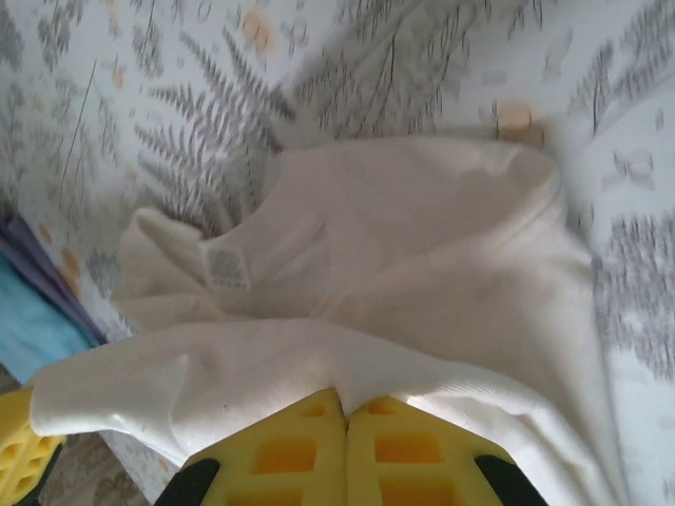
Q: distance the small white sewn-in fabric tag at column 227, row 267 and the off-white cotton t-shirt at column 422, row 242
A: 111 mm
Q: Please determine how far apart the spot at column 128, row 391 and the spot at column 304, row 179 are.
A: 129 mm
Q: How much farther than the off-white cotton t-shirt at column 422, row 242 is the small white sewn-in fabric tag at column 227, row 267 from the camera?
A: 66 mm
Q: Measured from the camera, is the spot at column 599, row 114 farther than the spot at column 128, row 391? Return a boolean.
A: false
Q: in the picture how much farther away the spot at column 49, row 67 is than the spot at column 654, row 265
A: 135 mm
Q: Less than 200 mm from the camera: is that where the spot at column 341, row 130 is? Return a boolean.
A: true
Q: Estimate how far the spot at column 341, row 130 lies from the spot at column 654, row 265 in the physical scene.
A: 115 mm
